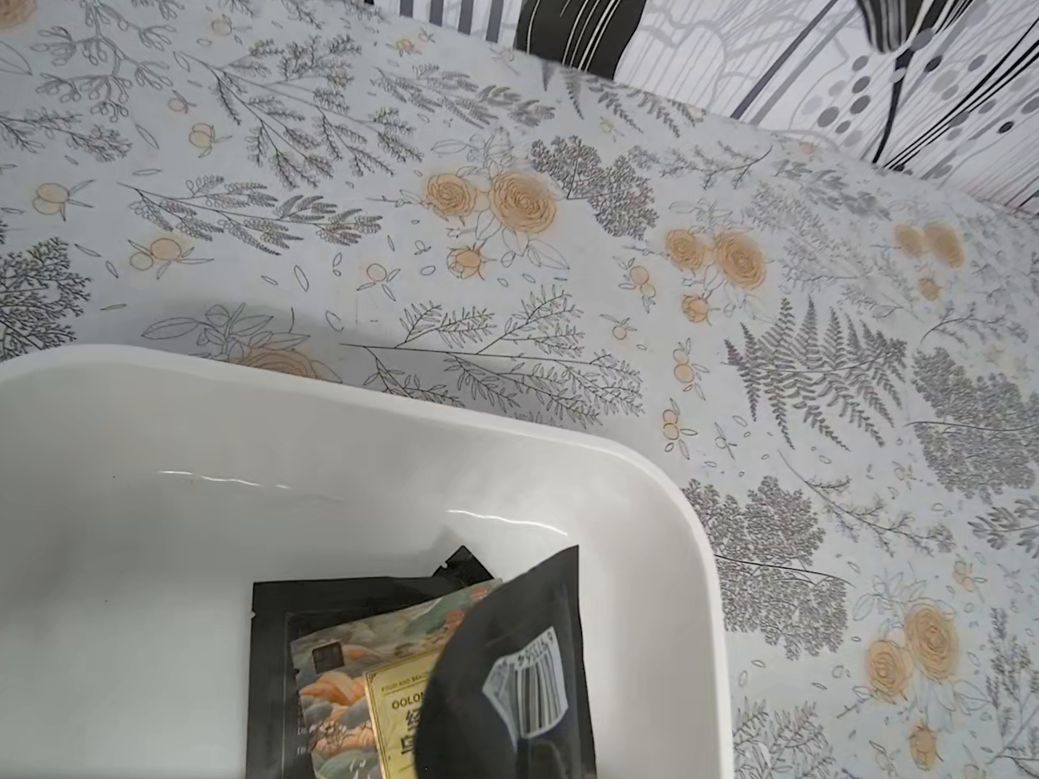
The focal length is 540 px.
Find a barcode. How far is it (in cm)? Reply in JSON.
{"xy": [525, 680], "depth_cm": 9.5}
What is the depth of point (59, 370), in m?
0.151
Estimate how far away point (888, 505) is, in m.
0.324
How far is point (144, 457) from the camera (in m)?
0.190
